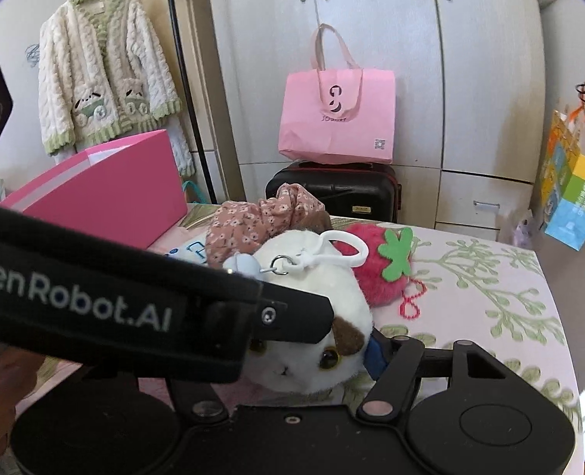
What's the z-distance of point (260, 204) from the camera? 22.1 cm
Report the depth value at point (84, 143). 77.3 cm
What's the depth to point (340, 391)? 13.5 cm
